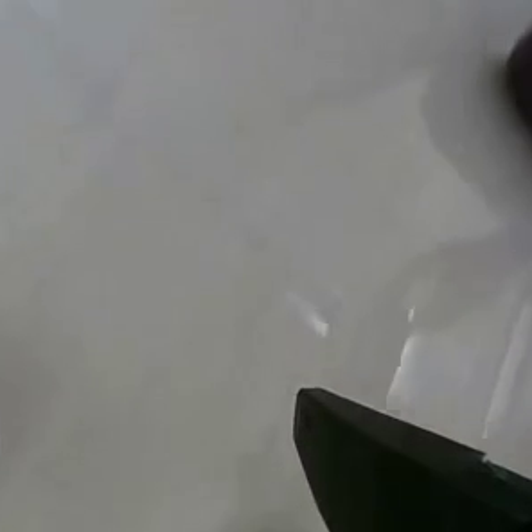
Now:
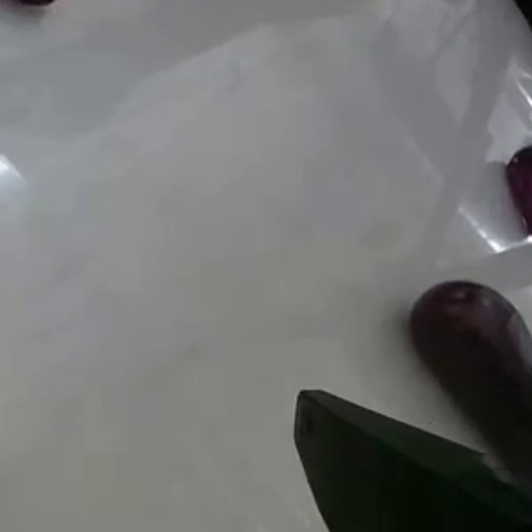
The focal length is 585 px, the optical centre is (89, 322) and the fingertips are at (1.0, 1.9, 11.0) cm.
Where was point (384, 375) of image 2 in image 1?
[475, 147]
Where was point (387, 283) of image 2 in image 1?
[483, 26]
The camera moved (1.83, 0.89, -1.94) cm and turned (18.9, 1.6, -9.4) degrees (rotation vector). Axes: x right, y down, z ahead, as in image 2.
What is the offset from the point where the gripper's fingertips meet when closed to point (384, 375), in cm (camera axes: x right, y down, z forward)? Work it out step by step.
In image 1: (475, 147)
Lens distortion: small
Corrected for the turn = (475, 147) rotated by (-18.9, -1.6, 9.4) degrees = (450, 406)
Shift in x = 450 − 384 = 66 px
Pixels from centre = 450 − 89 = 361 px
Depth = (focal length × move right − pixels from centre × move ahead) / shift = (585 × 1.83 − 361 × (-1.94)) / 66 = (1070.55 − (-700.34)) / 66 = 1770.89 / 66 = 26.8 cm
Right of the camera ≈ 13.7 cm
Down from the camera ≈ 2.5 cm
Offset = (right, down, depth) − fingertips = (13.7, 2.5, 26.8) − (1.0, 1.9, 11.0) = (12.7, 0.6, 15.8) cm
Between the fingers? no
